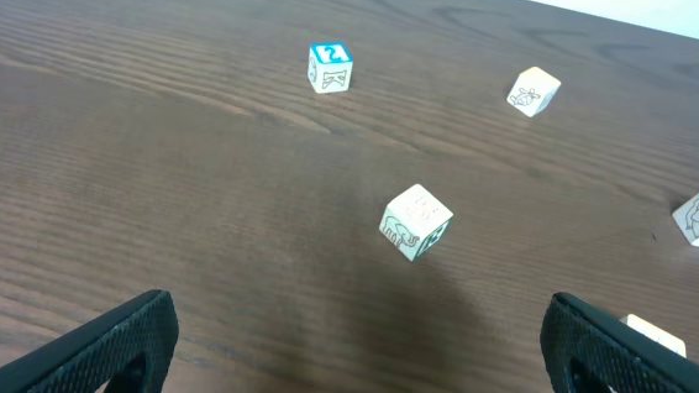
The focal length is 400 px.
With 5 cm more along my pointing direction, would I still be short of the cube at (x=415, y=221)? Answer yes or no.

Yes.

can u tell if the cube at (x=415, y=221) is left or right of gripper

right

